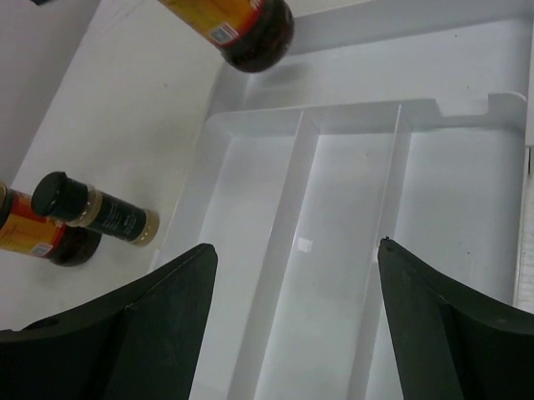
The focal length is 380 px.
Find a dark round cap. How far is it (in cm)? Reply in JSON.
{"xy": [60, 197], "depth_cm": 30.7}
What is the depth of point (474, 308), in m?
0.080
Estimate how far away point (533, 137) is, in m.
0.205
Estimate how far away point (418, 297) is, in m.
0.096
